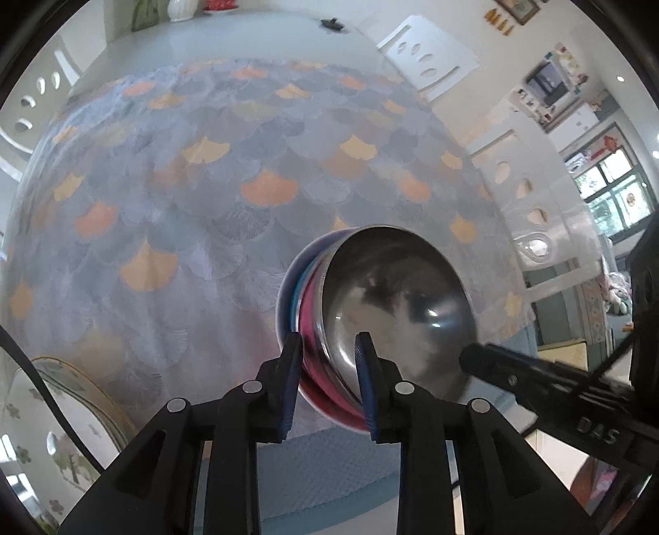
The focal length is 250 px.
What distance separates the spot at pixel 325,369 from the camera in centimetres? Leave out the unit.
11.7
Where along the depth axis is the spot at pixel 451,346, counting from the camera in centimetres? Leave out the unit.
15.6
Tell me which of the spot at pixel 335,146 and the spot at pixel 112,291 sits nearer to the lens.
spot at pixel 112,291
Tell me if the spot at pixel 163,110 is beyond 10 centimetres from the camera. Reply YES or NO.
YES
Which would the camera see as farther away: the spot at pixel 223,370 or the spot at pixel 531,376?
spot at pixel 223,370
